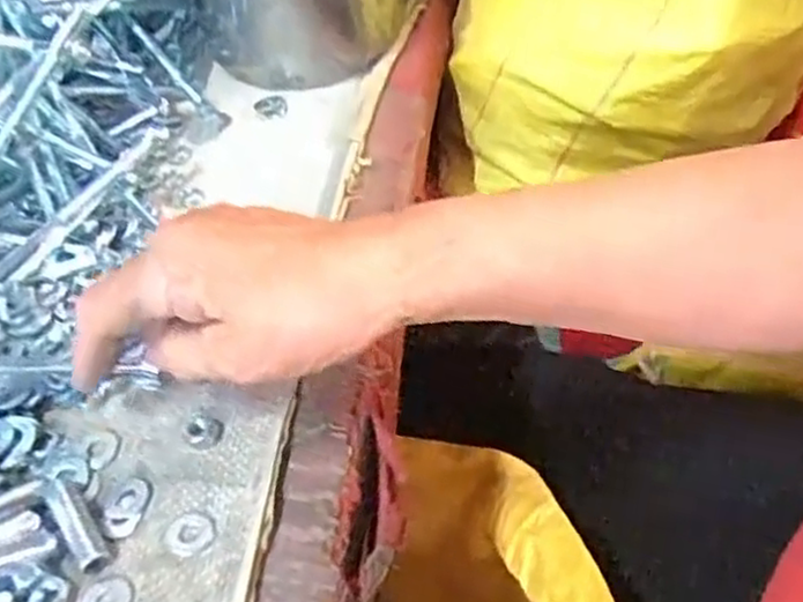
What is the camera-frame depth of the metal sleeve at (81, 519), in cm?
32.9
